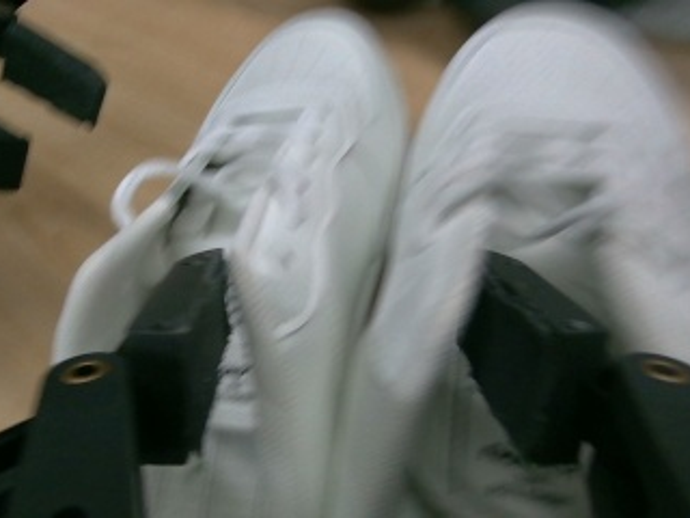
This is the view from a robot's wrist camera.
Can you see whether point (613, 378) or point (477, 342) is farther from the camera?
Point (477, 342)

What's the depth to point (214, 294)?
3.2 inches

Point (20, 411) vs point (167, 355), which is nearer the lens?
Point (167, 355)

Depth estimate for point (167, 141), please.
11.0 inches

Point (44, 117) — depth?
12.4 inches

